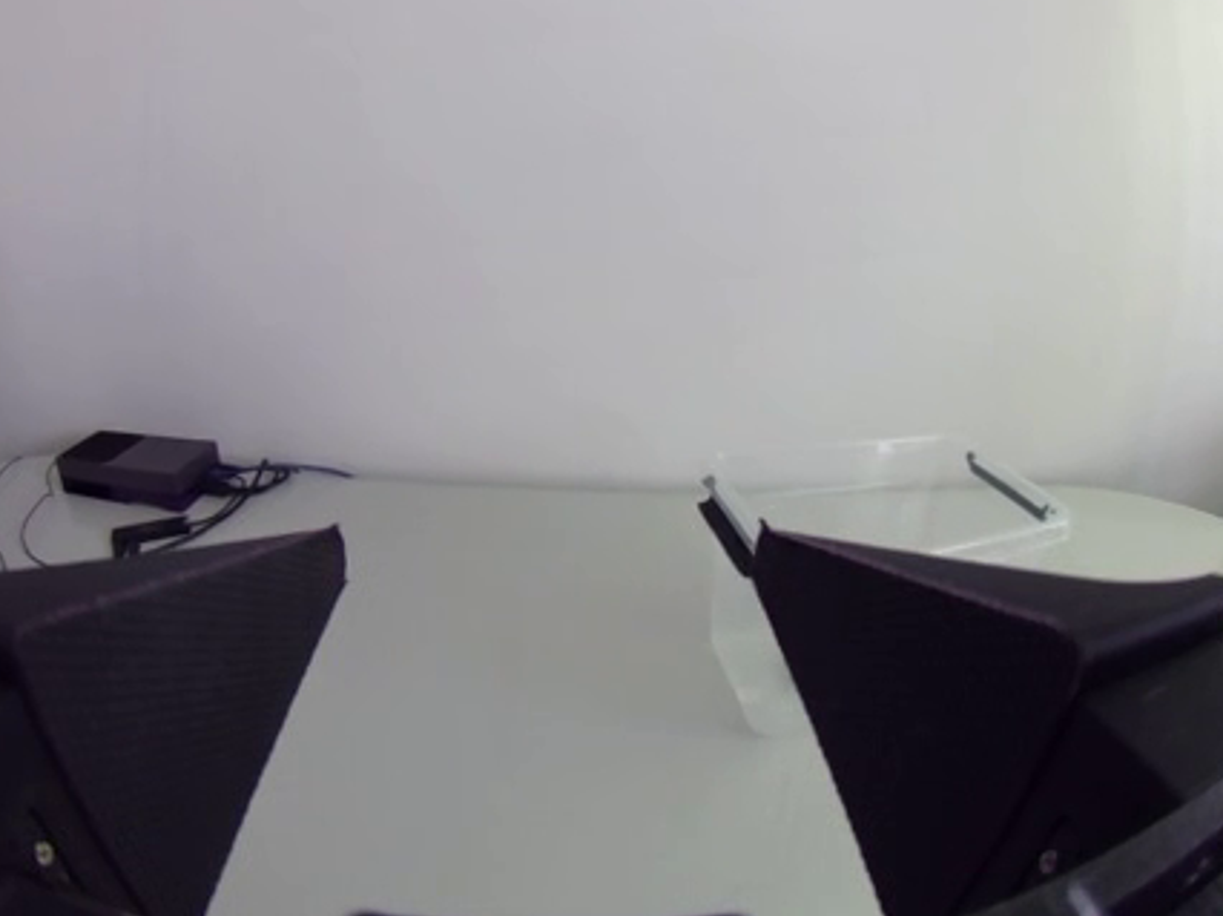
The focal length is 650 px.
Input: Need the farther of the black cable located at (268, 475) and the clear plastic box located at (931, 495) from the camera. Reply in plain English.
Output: The black cable is more distant.
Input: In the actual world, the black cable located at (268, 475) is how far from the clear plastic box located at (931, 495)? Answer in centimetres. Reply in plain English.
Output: About 82.0 centimeters apart.
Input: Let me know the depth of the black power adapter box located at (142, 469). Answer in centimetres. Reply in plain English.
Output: Looks like 73.1 centimeters.
